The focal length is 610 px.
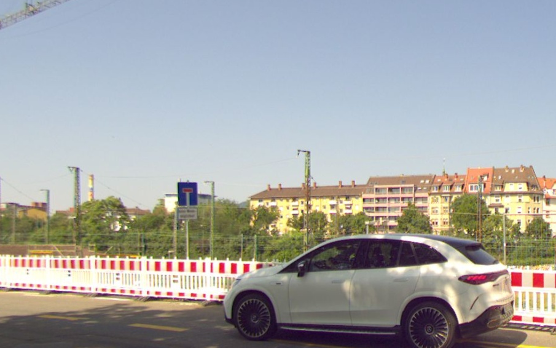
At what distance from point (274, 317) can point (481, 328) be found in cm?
334

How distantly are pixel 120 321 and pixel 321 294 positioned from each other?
5095 millimetres

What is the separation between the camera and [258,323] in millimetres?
9854

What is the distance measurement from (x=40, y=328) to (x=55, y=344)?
2.02 metres

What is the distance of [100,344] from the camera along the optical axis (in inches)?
398

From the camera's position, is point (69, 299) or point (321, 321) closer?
point (321, 321)

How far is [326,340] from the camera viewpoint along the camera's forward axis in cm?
957

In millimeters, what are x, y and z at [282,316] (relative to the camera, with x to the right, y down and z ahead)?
(86, 2152, 9570)

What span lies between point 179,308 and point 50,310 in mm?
2970

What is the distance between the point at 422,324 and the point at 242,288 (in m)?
3.16

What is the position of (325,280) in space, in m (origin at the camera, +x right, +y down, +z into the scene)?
(0.73, 1.55, 9.28)

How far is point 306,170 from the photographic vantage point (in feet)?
202

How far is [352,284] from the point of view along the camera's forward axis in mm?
8997

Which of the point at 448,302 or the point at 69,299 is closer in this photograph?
the point at 448,302

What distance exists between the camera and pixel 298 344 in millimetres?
9332

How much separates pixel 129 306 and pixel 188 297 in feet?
4.51

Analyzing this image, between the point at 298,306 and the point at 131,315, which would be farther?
the point at 131,315

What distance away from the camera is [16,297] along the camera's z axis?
1827 cm

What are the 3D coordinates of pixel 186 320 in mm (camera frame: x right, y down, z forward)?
(-1769, 2796, 12402)

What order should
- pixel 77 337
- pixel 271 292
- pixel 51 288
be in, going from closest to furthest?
pixel 271 292
pixel 77 337
pixel 51 288

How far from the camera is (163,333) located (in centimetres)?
1092

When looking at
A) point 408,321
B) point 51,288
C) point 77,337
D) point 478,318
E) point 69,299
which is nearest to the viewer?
point 478,318

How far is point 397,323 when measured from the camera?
8545mm
